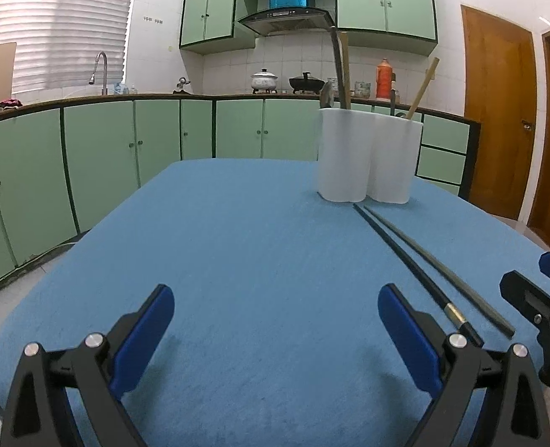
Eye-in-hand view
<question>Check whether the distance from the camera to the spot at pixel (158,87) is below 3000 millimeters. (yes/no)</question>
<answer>yes</answer>
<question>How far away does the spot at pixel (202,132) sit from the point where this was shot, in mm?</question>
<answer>2027 millimeters</answer>
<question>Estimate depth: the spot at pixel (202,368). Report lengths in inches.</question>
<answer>4.2 inches</answer>
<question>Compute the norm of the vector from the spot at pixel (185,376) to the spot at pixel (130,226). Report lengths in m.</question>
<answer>0.196 meters</answer>
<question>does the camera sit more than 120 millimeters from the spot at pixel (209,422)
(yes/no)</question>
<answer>no</answer>
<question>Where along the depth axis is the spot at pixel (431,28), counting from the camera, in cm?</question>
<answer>123.3 centimeters</answer>
